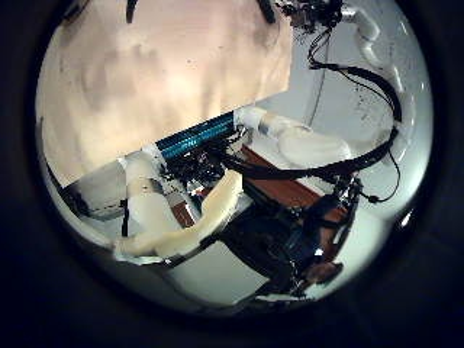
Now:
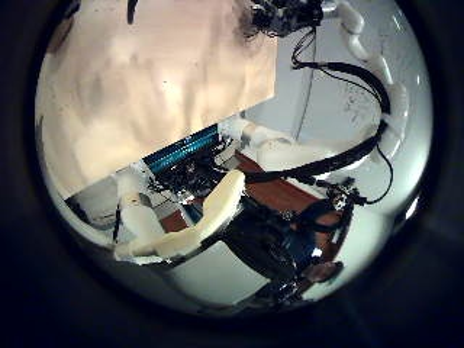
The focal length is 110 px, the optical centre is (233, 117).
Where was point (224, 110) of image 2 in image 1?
[238, 100]
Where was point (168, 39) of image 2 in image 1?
[192, 23]
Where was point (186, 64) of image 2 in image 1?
[207, 49]
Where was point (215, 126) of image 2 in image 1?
[231, 114]
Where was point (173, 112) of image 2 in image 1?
[192, 95]
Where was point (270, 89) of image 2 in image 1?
[283, 82]
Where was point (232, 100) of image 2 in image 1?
[249, 89]
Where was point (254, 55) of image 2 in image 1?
[270, 47]
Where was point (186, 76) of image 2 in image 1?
[207, 60]
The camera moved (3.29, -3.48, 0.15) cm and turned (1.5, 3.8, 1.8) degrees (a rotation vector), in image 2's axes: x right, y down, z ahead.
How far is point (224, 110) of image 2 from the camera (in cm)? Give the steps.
Match in image 1: (238, 100)
Lens distortion: small
Corrected for the turn = (238, 100) rotated by (-1.5, -3.8, -1.8) degrees = (230, 103)
Shift in y = 103 - 110 = -7 px, too small to triangulate
Depth by eye ≈ 41.8 cm
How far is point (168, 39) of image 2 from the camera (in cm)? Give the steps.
Match in image 1: (192, 23)
Lens distortion: too large to triangulate
Depth by eye ≈ 20.4 cm
